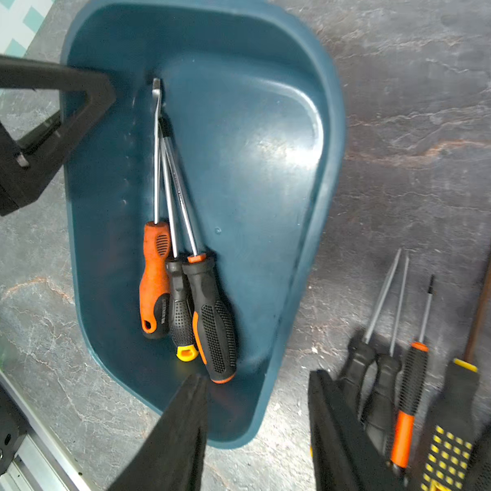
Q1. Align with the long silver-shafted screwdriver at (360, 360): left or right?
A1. Right.

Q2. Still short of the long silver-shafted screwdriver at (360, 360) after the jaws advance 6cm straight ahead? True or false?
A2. True.

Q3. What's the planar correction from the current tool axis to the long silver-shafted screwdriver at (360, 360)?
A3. Right: 7.6cm; down: 7.6cm.

